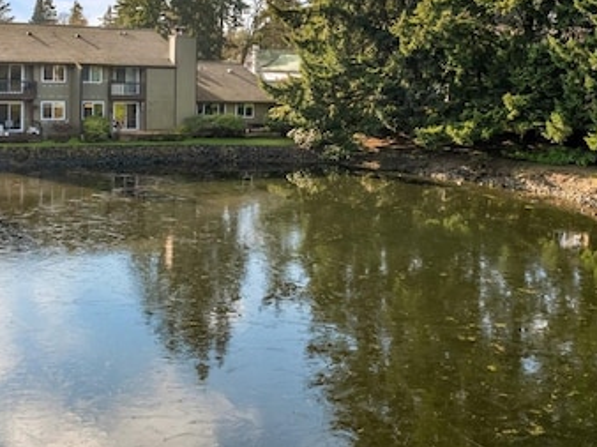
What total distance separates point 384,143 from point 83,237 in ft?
86.7

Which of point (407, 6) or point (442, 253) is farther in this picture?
point (407, 6)

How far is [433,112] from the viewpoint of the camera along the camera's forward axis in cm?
3934

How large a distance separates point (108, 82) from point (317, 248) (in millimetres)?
29549

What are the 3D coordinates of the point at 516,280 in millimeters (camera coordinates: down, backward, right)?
(1271, -18399, 4914)

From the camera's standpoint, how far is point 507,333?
47.3ft

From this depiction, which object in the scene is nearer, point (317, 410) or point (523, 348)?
point (317, 410)

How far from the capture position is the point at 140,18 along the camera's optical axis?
210 feet

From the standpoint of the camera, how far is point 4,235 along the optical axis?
21878 mm

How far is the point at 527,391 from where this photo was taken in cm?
1168

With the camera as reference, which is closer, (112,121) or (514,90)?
(514,90)

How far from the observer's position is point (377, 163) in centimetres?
4276

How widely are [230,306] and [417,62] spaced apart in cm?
2798

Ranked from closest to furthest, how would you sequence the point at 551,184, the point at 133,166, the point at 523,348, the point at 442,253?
the point at 523,348 < the point at 442,253 < the point at 551,184 < the point at 133,166

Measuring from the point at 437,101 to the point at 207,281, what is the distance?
2468 cm

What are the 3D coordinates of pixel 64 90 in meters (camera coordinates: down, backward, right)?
(-7.52, -46.10, -13.28)

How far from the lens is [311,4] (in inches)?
1681

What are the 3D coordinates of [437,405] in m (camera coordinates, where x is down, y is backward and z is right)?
(2.46, -11.06, 1.88)

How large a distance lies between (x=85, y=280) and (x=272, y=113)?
2782cm

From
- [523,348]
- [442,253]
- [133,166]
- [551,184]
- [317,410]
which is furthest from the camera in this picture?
[133,166]

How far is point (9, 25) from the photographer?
154ft

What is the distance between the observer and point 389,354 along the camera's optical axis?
43.2ft

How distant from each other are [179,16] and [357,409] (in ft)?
184
